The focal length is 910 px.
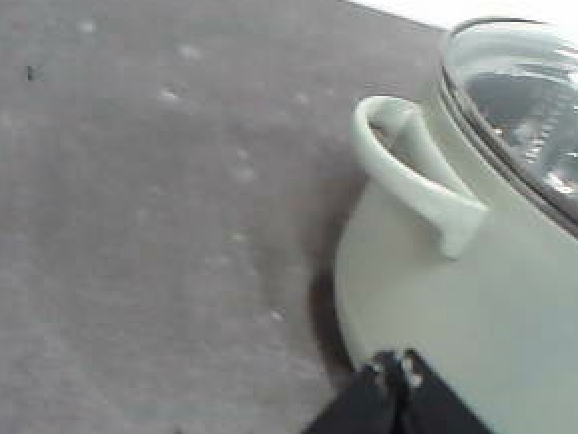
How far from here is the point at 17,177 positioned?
43.9 centimetres

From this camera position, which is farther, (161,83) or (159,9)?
(159,9)

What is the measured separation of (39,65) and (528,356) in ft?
1.120

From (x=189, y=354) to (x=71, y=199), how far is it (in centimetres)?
10.5

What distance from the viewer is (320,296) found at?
1.450ft

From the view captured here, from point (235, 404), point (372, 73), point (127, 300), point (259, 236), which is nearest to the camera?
point (235, 404)

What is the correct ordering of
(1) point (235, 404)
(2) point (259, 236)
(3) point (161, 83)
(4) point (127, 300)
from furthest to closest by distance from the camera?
(3) point (161, 83) → (2) point (259, 236) → (4) point (127, 300) → (1) point (235, 404)

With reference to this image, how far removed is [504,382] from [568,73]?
0.185m

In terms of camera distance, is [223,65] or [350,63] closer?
[223,65]

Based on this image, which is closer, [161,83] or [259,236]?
[259,236]

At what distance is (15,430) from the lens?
324 millimetres

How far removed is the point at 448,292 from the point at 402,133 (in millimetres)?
69

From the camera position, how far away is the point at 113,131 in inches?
19.73

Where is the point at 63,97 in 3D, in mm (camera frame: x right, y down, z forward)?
(-121, -65, 512)

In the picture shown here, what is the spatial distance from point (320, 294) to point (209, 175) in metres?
0.099

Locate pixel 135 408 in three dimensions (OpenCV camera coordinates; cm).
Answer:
(-5.6, 7.1, 35.0)

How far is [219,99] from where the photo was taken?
22.61 inches

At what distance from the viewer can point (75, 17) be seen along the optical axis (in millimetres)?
598

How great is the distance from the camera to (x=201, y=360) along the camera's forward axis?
381 mm

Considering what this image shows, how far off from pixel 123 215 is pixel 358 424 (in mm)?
349

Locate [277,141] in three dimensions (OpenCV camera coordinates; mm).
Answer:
(-7, -46, 556)

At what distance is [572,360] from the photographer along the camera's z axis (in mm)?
298

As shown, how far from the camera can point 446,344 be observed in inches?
13.03
